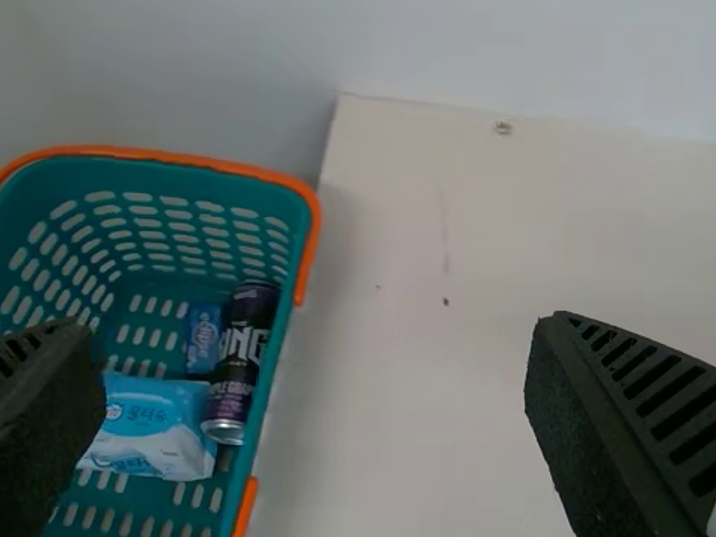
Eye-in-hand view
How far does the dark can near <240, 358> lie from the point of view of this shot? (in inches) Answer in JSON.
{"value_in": 21.5}
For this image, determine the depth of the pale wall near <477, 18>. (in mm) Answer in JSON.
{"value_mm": 515}
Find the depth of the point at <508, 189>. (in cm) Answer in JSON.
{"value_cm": 55.5}
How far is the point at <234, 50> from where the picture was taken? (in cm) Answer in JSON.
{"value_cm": 57.8}
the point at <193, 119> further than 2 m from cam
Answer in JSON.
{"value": false}
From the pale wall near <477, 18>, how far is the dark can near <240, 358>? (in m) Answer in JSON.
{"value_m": 0.370}
